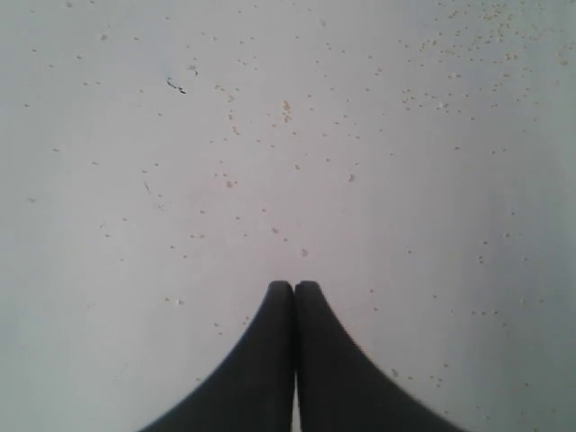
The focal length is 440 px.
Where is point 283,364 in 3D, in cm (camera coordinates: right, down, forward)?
(0.0, 3.0, 7.9)

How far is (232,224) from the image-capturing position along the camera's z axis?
0.930 feet

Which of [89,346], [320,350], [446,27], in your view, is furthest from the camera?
[446,27]

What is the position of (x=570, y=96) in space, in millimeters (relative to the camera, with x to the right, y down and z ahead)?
(198, -69, 312)

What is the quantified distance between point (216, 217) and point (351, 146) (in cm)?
10.1

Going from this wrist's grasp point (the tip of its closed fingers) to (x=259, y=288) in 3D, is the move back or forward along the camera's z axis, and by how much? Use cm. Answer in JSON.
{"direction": "forward", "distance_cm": 15.8}

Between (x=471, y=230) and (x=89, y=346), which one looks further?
(x=471, y=230)

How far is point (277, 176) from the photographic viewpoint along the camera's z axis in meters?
0.290

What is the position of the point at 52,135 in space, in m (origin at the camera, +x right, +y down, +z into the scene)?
(-0.149, -0.039, 0.286)

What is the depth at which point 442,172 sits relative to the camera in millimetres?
298

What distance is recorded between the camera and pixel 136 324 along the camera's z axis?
0.270 meters

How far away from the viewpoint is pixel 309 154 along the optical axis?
294 mm

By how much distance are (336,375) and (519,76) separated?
0.306m

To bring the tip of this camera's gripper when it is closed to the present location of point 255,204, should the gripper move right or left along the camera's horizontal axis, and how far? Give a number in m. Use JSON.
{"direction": "left", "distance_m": 0.022}

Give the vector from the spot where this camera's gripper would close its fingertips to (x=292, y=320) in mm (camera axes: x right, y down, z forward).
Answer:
(0, -6, -26)

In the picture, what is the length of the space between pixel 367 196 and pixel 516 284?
110 millimetres

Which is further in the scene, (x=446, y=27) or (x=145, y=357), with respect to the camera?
(x=446, y=27)

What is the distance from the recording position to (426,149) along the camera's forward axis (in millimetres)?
300

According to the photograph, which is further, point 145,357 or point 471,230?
point 471,230

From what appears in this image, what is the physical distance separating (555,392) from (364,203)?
167 millimetres

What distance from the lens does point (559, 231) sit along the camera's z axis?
0.296 m

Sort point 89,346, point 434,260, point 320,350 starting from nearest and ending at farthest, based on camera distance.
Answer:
point 320,350 → point 89,346 → point 434,260

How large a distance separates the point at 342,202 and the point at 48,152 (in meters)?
0.191

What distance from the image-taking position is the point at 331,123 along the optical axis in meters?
0.299

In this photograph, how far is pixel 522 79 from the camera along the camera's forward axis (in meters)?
0.312

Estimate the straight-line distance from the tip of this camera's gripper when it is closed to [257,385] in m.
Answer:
0.049

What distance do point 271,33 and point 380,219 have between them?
147mm
